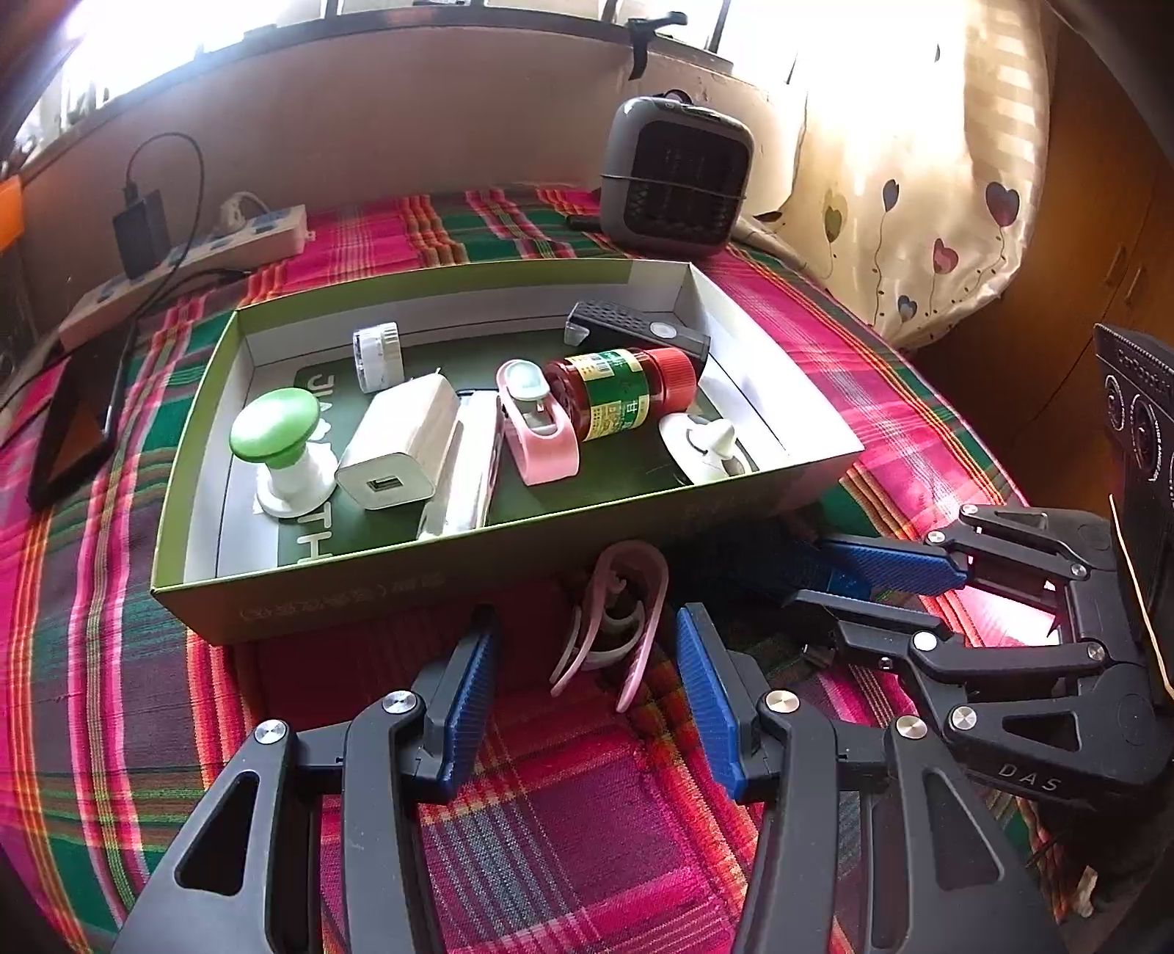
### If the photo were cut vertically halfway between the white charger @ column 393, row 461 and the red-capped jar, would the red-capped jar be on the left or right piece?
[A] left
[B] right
B

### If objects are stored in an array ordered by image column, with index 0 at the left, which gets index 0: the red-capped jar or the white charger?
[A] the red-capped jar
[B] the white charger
B

